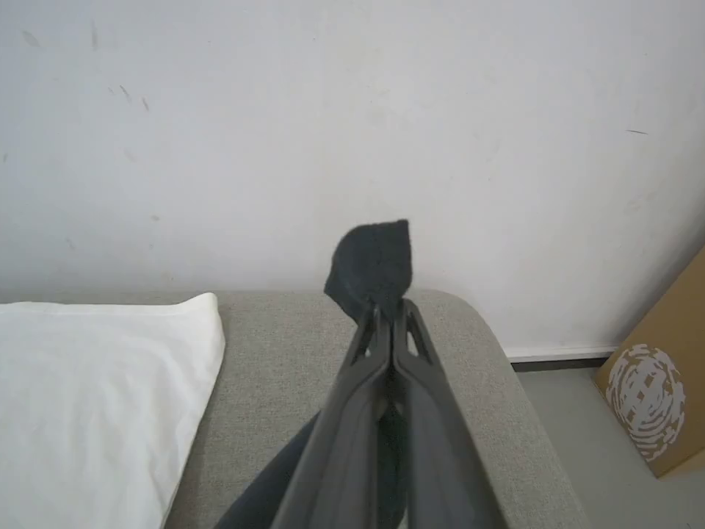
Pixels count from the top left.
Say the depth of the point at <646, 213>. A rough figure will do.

I'd say 57 centimeters.

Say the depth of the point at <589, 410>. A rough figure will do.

I'd say 76 centimeters.

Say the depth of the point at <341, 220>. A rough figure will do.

I'd say 55 centimeters.

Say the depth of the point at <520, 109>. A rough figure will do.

I'd say 45 centimeters.

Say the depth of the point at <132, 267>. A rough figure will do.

I'd say 58 centimeters.

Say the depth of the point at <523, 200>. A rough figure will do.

I'd say 54 centimeters.

